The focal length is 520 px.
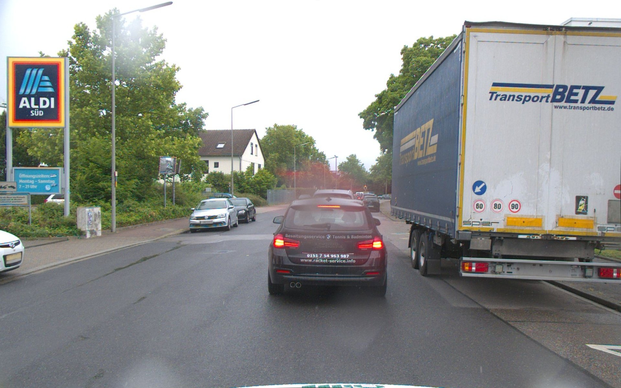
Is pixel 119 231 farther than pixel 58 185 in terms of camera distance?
Yes

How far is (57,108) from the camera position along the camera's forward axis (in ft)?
62.4

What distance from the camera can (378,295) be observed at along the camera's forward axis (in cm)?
703

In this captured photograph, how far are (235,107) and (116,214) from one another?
2445cm

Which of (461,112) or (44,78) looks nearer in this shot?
(461,112)

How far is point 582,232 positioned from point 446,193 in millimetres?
1946

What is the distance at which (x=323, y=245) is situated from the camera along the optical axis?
7051 mm

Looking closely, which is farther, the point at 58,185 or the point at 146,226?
the point at 146,226

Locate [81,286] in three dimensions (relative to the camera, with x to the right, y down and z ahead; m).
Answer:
(-4.02, 1.57, 9.00)

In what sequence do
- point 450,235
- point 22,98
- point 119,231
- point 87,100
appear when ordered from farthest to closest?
point 87,100 > point 119,231 > point 22,98 > point 450,235

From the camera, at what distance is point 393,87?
38198mm

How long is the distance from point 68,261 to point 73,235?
5622mm

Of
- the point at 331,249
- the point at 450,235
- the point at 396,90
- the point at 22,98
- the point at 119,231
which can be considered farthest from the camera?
the point at 396,90

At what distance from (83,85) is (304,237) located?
87.1 feet

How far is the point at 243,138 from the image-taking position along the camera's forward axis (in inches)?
2864

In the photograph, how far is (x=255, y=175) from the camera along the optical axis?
75.7 metres

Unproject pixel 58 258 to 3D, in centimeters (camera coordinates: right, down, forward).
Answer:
(-660, 165, 1338)

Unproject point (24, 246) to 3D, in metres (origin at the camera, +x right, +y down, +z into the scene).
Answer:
(-5.99, 1.09, 10.75)

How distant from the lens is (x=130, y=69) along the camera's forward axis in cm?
2878

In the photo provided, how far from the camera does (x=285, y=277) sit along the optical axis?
22.9ft

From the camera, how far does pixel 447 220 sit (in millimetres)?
7486

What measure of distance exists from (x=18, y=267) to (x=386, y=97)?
3112 cm

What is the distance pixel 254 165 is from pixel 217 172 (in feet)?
46.4
